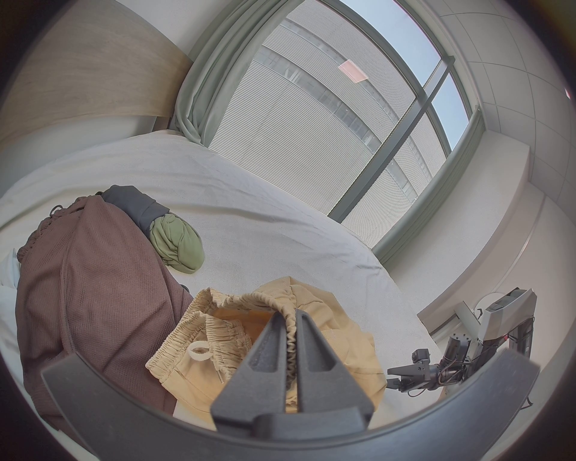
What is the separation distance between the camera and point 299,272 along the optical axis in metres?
0.465

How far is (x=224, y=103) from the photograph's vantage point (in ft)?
2.574

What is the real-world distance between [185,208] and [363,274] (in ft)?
2.769

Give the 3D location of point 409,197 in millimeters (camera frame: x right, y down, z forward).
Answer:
(1415, -390, 1509)

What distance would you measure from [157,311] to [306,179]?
4.416ft

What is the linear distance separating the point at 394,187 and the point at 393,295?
114.5cm

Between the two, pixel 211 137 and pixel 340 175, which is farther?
pixel 340 175

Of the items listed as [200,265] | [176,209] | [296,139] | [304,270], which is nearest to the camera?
[200,265]

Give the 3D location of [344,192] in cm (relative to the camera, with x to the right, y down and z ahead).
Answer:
(56.9, -38.2, 147.6)

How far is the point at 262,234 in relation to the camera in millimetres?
509

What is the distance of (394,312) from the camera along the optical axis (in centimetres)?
61.5

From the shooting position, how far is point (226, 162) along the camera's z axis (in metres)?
0.891

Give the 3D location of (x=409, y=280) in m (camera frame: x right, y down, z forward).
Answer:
(1.512, 0.616, 1.573)

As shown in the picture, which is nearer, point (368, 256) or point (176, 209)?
point (176, 209)

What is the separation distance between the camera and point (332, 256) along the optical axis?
711 mm

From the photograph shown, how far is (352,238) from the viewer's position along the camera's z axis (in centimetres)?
128.5

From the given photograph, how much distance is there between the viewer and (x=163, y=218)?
0.252 metres

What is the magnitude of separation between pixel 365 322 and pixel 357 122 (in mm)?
1443

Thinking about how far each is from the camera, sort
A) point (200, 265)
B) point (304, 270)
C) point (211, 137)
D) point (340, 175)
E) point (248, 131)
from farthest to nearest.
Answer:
1. point (340, 175)
2. point (248, 131)
3. point (211, 137)
4. point (304, 270)
5. point (200, 265)

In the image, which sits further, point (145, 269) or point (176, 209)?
point (176, 209)

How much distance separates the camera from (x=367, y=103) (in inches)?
39.80

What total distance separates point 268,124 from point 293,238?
92.6 cm

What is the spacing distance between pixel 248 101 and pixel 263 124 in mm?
198
